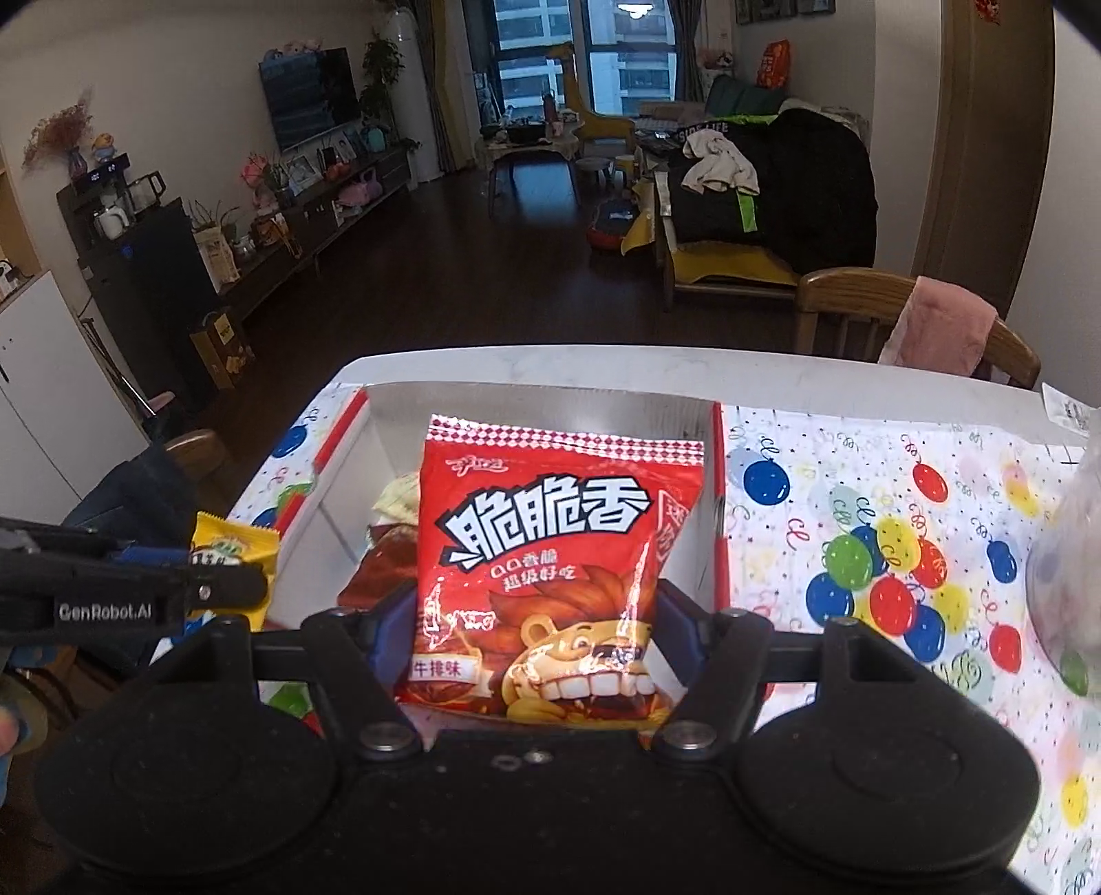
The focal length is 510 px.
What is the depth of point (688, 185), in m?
1.531
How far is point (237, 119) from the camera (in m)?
2.146
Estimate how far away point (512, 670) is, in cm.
12.3
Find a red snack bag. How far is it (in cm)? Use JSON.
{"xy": [548, 535], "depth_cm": 13.9}
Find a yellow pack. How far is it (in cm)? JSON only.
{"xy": [219, 542], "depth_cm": 19.8}
